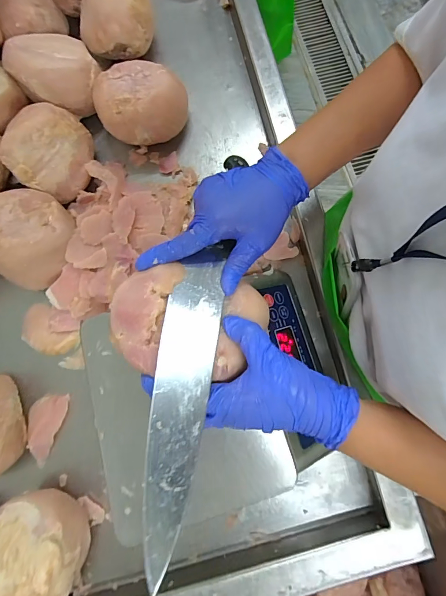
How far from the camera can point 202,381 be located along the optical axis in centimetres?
31.2

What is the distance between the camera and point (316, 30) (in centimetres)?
143.4

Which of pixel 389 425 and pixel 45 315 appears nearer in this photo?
pixel 389 425

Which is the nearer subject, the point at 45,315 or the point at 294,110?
the point at 45,315

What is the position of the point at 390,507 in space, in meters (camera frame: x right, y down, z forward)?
(0.193, 0.227, 0.453)

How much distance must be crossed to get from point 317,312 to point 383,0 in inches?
69.12

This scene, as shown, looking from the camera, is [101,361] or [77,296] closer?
[101,361]

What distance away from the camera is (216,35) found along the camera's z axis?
0.570m

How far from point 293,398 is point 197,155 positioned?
41.0cm

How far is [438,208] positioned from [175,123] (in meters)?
0.415

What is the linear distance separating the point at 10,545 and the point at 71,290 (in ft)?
0.919

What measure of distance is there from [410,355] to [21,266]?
47.2 centimetres

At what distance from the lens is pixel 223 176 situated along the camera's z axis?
1.155ft

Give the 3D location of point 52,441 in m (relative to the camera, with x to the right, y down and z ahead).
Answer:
(-0.218, 0.173, 0.523)

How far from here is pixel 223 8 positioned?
0.566 m

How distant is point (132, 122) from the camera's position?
0.480 m

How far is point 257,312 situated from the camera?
0.350 meters

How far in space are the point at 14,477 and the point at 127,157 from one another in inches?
19.03

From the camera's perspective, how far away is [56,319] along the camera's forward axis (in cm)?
53.9

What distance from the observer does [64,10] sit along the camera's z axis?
563 mm

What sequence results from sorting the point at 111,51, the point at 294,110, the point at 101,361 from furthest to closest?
the point at 294,110 > the point at 111,51 > the point at 101,361

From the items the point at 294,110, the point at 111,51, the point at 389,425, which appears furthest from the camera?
the point at 294,110

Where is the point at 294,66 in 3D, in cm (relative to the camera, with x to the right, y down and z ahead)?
(32.7, -106.9, 145.2)
